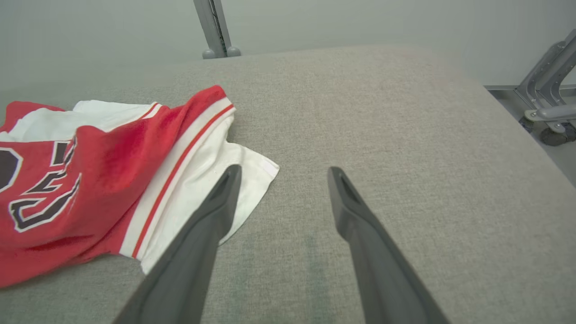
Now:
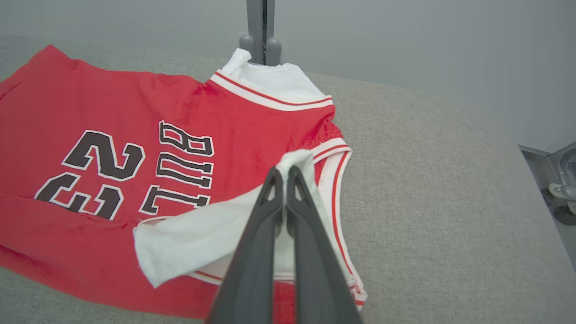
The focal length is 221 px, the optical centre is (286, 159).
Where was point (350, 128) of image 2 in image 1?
[298, 77]
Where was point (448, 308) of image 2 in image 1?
[412, 184]
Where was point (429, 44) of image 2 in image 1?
[369, 16]
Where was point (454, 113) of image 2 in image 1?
[392, 50]
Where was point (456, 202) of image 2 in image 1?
[403, 107]
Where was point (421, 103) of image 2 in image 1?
[361, 50]
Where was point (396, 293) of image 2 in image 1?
[358, 181]
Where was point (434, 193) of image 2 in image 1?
[381, 105]
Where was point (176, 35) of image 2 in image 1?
[147, 67]
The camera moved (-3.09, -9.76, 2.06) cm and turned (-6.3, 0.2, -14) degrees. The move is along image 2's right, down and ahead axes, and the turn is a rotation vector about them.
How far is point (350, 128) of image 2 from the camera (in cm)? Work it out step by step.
Same point in image 1: (298, 77)
Lens distortion: small
With the camera's turn undone = (298, 77) rotated by (6.3, -0.2, 14) degrees = (321, 54)
Parallax in y = 54 − 128 = -74 px
Pixels from centre = 54 − 159 = -105 px
Depth = (focal length × move down − pixels from centre × move ahead) ÷ parallax = (221 × (-9.76) − (-105) × 2.06) ÷ (-74) = (-2156.96 − (-216.3)) ÷ (-74) = -1940.66 ÷ (-74) = 26.2 cm
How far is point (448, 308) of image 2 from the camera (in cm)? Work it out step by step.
Same point in image 1: (412, 184)
Lens distortion: too large to triangulate
Depth ≈ 17.7 cm
